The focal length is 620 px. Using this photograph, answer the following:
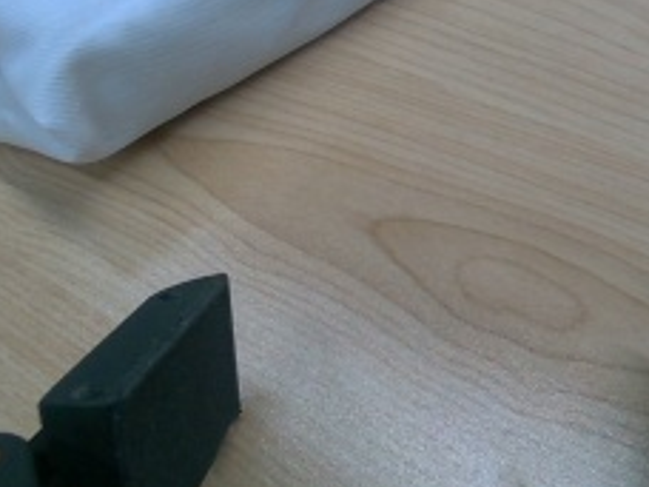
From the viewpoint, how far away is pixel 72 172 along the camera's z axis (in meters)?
0.146

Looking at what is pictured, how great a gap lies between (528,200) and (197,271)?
6.8 centimetres

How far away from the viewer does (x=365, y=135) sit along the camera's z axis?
0.475 ft

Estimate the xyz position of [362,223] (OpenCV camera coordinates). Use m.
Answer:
(0.008, -0.004, 0.128)

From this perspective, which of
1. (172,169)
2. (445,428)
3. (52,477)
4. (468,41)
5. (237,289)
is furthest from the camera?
(468,41)

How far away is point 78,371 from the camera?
0.225ft

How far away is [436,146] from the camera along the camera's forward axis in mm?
140

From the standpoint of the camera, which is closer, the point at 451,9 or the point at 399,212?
the point at 399,212

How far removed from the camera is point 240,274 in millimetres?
122

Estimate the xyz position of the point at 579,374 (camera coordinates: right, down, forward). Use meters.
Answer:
(0.044, 0.022, 0.100)

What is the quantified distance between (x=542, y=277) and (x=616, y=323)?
0.016 m

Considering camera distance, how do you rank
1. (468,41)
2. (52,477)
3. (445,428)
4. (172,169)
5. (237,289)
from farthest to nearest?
(468,41)
(172,169)
(237,289)
(445,428)
(52,477)

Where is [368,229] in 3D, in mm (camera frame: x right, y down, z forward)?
(9, -3, 126)

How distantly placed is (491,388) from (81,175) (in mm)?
100

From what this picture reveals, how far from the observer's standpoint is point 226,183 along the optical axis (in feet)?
0.455

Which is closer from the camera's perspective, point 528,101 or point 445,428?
point 445,428

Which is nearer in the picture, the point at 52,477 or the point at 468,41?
the point at 52,477

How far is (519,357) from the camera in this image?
10.4cm

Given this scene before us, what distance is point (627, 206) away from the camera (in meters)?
0.123

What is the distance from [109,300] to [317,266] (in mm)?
39

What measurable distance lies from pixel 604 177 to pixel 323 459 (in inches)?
3.31

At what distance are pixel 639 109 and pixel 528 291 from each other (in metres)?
0.063

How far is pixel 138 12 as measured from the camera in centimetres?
12.7
